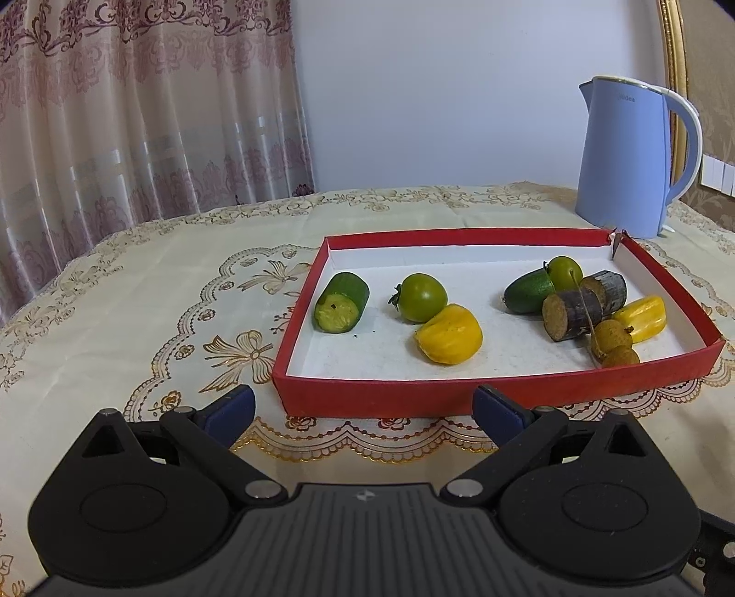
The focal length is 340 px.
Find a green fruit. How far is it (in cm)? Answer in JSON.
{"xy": [529, 290], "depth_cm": 23.2}
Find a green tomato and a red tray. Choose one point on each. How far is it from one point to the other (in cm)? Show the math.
Green tomato: at (421, 297), depth ≈ 23.2 cm
Red tray: at (368, 400), depth ≈ 17.1 cm
Difference in the image plane ≈ 6.5 cm
Depth difference = 23.2 - 17.1 = 6.1 cm
Total distance = √(difference in the image plane² + depth difference²) = √(6.5² + 6.1²) = 8.9 cm
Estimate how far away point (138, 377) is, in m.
0.220
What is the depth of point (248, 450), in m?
0.168
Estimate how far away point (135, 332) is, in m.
0.270
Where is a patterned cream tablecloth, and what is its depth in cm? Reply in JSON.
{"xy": [138, 312], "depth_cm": 30.0}
